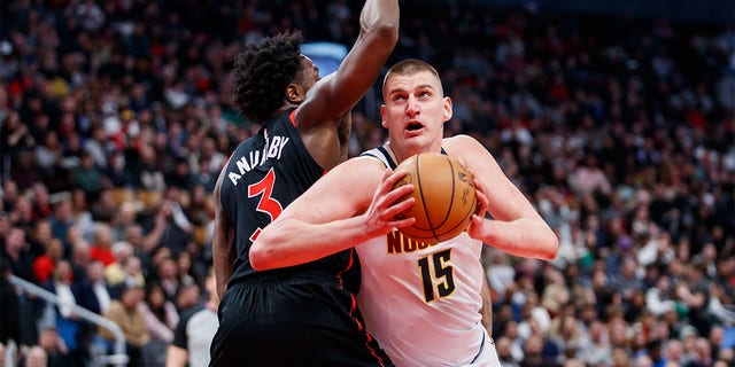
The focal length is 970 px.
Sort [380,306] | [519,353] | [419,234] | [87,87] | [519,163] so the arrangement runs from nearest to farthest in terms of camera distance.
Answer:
[419,234]
[380,306]
[519,353]
[87,87]
[519,163]

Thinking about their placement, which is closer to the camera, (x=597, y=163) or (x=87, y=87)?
(x=87, y=87)

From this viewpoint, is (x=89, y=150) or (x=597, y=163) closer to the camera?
(x=89, y=150)

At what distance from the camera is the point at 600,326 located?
12602mm

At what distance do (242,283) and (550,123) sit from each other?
1635 centimetres

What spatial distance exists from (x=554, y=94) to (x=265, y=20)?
6.61m

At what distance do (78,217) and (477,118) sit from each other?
368 inches

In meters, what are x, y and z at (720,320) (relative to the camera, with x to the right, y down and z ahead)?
(5.29, 2.06, 14.56)

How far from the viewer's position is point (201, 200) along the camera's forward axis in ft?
38.7

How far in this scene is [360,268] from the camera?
4023 mm

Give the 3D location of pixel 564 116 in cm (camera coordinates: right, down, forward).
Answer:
(409, -139, 2017)

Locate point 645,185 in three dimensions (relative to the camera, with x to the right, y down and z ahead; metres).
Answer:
(5.30, 0.03, 18.52)

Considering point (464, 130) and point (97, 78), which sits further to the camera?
point (464, 130)

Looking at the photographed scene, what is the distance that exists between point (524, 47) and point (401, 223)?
19.5m

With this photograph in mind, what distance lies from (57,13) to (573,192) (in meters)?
9.17

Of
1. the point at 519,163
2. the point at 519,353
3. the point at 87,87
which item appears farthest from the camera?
the point at 519,163

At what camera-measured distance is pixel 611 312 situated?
43.7 feet

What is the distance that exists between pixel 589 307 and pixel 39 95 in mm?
7687

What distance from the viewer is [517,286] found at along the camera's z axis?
13188mm

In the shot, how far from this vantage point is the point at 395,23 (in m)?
3.81

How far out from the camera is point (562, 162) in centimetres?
1802

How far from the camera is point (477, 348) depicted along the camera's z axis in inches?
162

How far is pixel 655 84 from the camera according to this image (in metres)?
22.7
